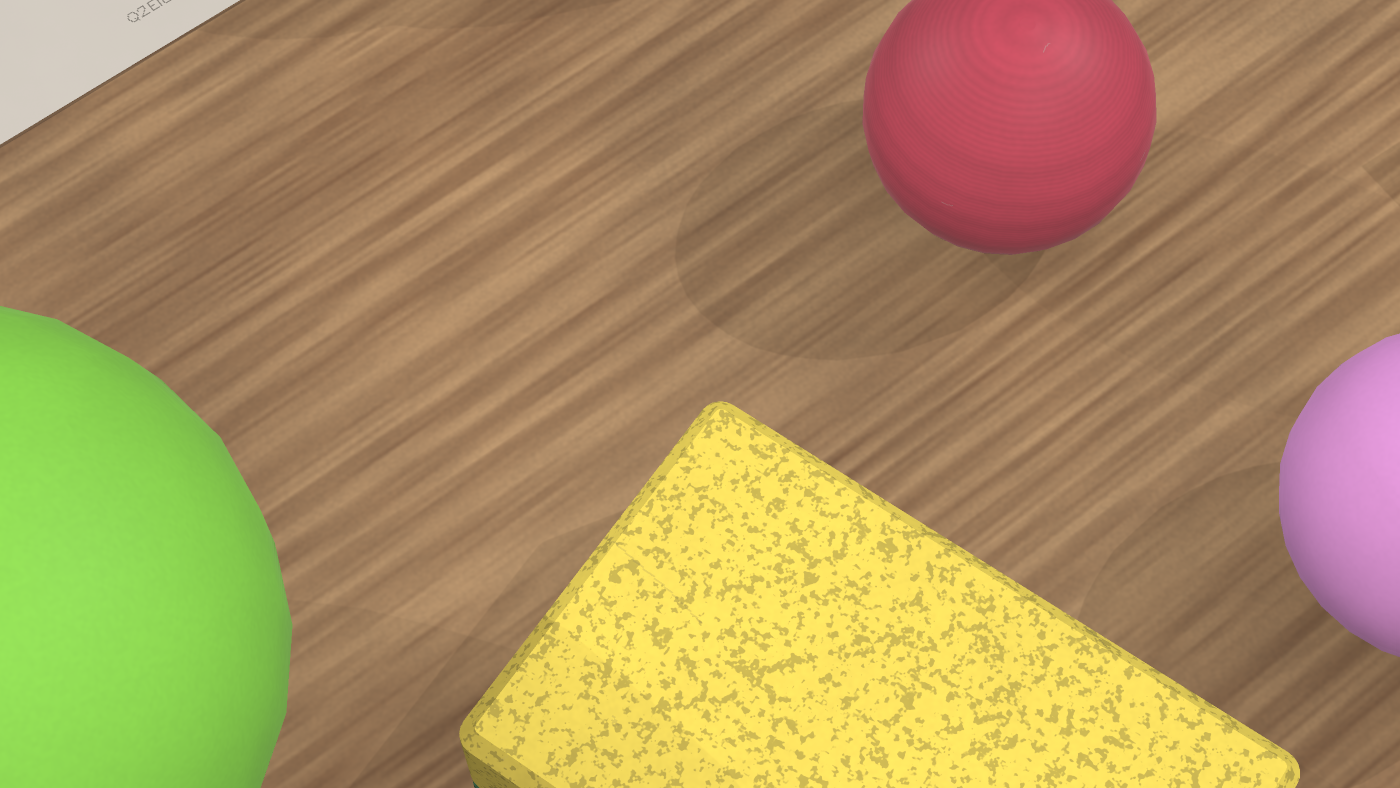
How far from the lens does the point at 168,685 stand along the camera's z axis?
236mm

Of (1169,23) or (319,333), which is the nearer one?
(319,333)

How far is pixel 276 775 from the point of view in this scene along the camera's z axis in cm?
29.3

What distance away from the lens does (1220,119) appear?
0.336 m

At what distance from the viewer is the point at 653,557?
279mm

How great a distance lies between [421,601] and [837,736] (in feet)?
0.211

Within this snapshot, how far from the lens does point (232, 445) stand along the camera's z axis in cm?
31.3

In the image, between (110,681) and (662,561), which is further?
(662,561)

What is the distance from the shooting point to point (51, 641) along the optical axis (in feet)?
0.748

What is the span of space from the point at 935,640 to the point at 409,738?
0.070m

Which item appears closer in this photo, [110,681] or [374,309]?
[110,681]

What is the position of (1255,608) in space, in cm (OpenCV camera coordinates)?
(7.4, 2.8, 30.3)

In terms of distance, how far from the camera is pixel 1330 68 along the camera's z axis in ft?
1.116

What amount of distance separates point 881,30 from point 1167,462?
8.0 cm

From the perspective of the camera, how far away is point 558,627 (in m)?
0.275

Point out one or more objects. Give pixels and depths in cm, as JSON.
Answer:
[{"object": "ball", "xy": [1009, 118], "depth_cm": 29.4}]

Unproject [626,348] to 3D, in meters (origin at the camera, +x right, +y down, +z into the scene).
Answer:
(-0.010, -0.006, 0.319)
